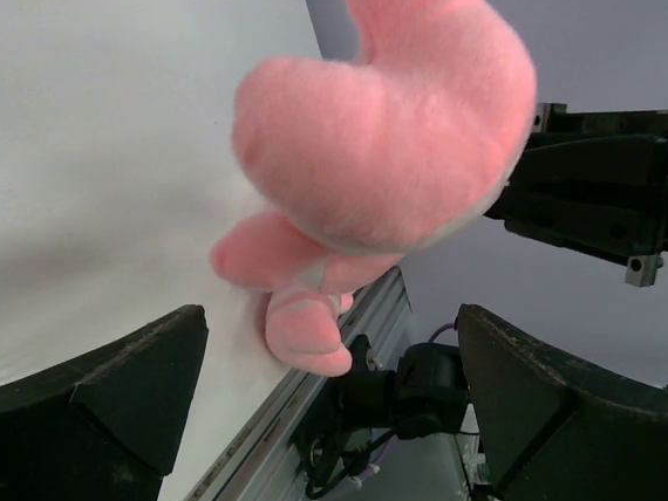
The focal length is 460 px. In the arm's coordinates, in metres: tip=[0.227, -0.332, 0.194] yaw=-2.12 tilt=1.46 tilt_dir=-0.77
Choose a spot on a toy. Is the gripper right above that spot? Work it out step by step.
Toy: pixel (381, 151)
Spot straight below the gripper: (5, 368)
Offset right in the image ~ -0.040 m, after correcting for the viewing angle (in raw pixels, the point is right of the landing spot)
Offset up in the image ~ 0.023 m
Image right, in the arm's axes = (cos(yaw), sin(yaw)) = (cos(-2.12), sin(-2.12)) = (-0.522, -0.853)
Image up, in the arm's axes = (-sin(yaw), cos(yaw)) = (0.853, -0.522)
Move = offset right * image right + offset up * image up = -0.040 * (-0.522, -0.853) + 0.023 * (0.853, -0.522) = (0.040, 0.022) m
Target = tip + move = (0.227, -0.332) + (0.040, 0.022) = (0.267, -0.310) m
Distance to move = sqrt(0.040**2 + 0.022**2) = 0.046 m
Lined up (within 0.02 m)? 0.046 >= 0.02, so no
